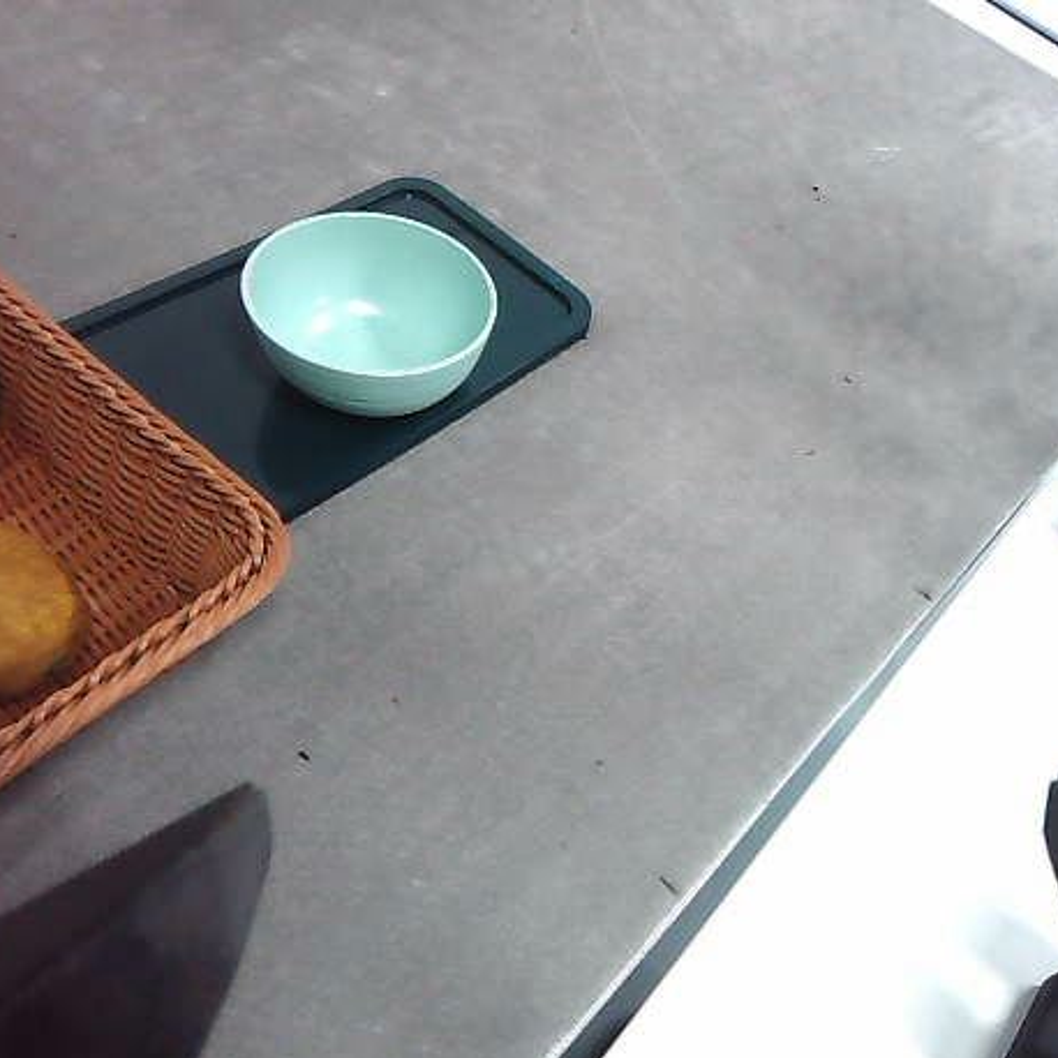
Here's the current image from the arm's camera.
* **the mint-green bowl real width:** 4.8 inches.
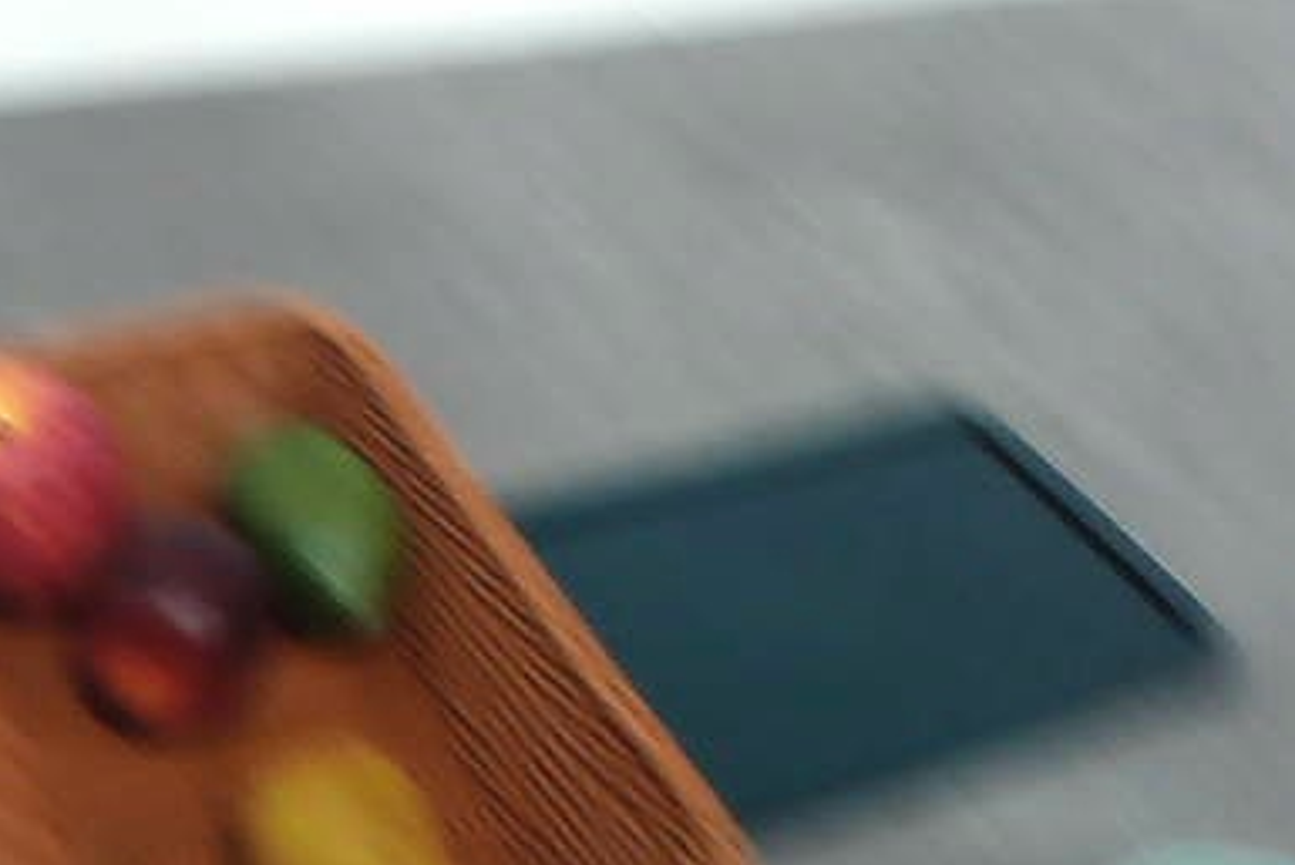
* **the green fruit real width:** 1.9 inches.
